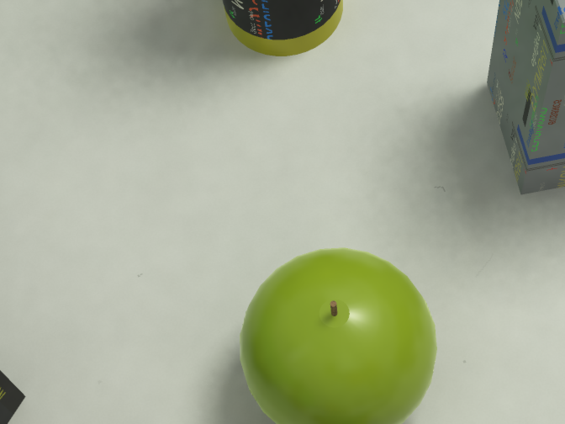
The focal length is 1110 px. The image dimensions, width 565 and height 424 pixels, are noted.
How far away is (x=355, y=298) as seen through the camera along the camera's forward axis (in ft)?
1.444

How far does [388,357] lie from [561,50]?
0.137 meters

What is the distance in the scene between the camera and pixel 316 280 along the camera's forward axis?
1.464 feet

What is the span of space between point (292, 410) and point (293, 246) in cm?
11.2

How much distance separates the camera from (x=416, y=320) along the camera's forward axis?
1.466ft

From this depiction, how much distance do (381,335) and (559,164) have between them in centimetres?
14.0

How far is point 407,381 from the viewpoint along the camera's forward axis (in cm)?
44.1

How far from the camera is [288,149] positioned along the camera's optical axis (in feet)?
1.838

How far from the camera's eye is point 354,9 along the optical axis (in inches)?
23.44

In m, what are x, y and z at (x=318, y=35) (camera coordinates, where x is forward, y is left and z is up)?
(0.579, -0.019, 0.092)

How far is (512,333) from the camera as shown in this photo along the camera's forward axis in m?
0.508

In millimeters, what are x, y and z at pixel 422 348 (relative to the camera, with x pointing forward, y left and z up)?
(446, -56, -55)

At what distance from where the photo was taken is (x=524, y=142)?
510 millimetres

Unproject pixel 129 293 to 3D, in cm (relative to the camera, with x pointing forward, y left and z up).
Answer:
(53.2, 7.3, -3.9)

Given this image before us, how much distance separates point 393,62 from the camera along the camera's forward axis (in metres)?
0.578
